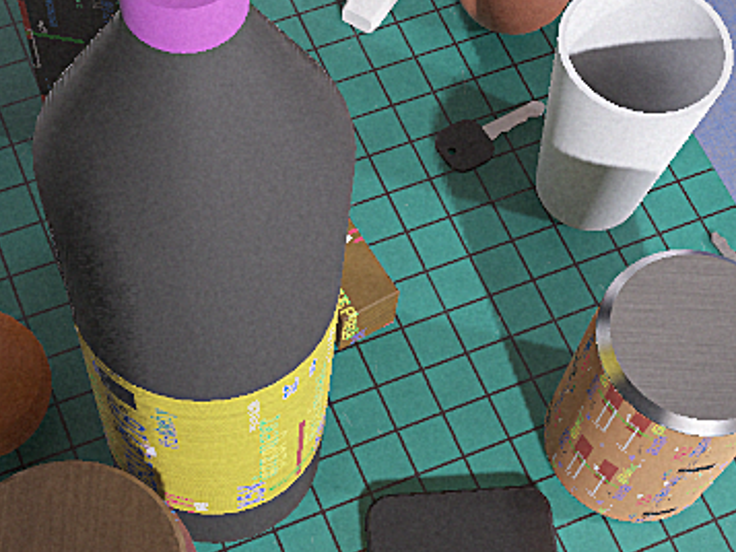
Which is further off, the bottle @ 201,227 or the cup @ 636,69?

It's the cup.

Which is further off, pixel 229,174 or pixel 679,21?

It's pixel 679,21.

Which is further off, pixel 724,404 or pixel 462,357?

It's pixel 462,357.

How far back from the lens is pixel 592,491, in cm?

I'd estimate 57.1 cm.

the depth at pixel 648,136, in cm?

Pixel 648,136 sits about 56.6 cm away.

